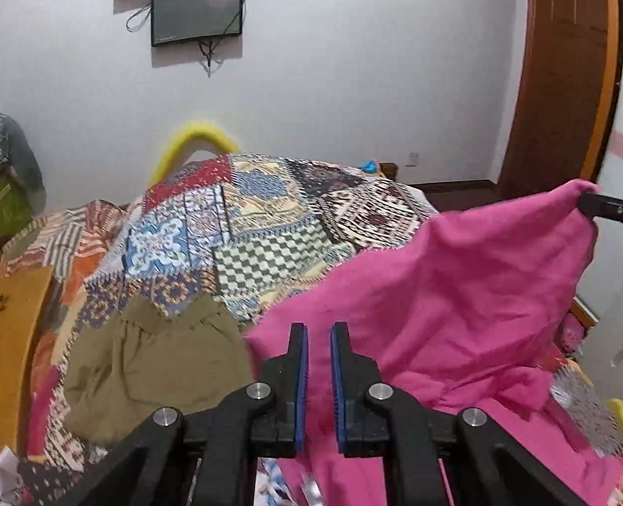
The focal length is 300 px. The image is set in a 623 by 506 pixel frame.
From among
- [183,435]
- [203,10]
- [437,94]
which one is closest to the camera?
[183,435]

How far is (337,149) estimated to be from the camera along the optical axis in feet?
5.285

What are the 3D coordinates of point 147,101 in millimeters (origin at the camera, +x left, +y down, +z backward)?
(743, -685, -1103)

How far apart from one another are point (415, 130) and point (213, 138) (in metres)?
1.189

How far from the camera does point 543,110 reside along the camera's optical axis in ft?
4.755

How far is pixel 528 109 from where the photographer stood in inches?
61.85

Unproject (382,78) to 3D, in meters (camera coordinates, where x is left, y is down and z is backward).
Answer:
(-0.377, -0.947, -1.420)

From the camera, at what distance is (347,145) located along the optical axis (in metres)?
1.619

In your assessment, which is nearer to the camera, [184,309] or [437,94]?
[184,309]

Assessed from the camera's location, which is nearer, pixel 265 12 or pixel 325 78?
pixel 265 12

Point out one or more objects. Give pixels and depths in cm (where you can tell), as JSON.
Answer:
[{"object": "olive garment", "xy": [155, 367], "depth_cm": 30.3}, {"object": "pink pants", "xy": [442, 283]}]

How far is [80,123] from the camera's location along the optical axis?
3.308 feet

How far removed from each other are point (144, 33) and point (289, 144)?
935mm

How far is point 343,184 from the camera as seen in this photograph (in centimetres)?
65.8

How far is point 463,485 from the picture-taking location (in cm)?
5.0

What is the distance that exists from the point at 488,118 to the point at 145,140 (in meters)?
2.214

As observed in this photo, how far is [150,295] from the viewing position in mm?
443

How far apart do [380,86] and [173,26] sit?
1.097m
